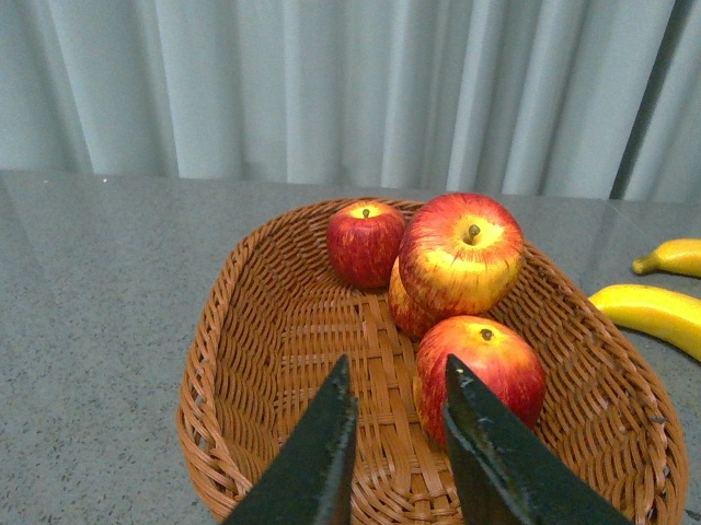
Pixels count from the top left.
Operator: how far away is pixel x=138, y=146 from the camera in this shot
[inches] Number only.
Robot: 26.2
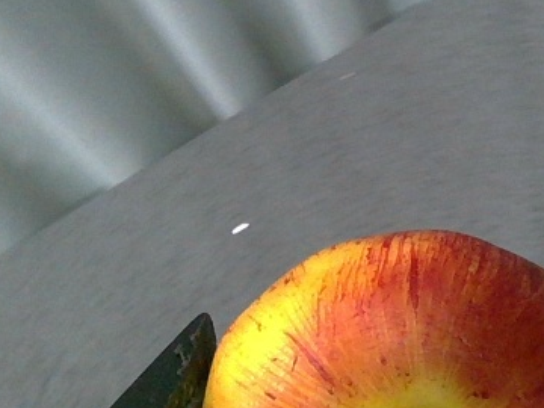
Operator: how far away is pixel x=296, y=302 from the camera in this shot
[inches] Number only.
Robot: 3.3
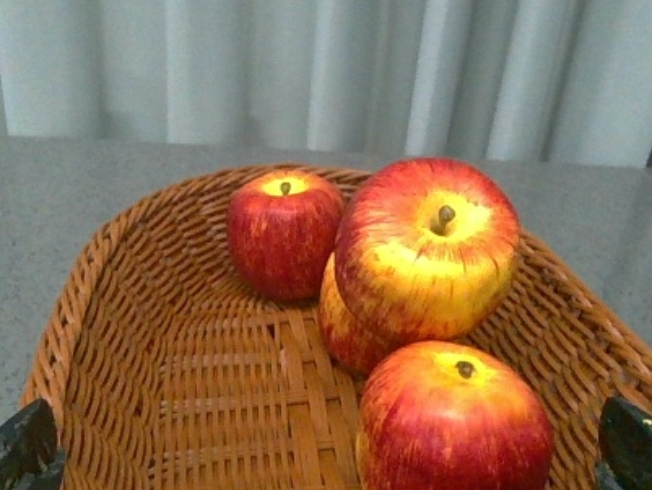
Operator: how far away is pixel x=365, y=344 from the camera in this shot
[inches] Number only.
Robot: 11.8
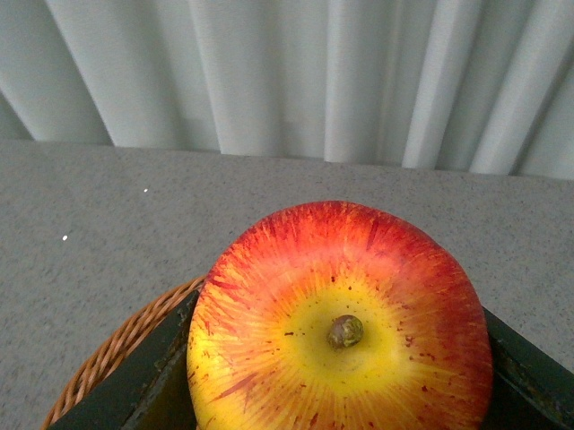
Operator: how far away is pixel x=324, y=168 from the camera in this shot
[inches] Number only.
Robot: 18.3
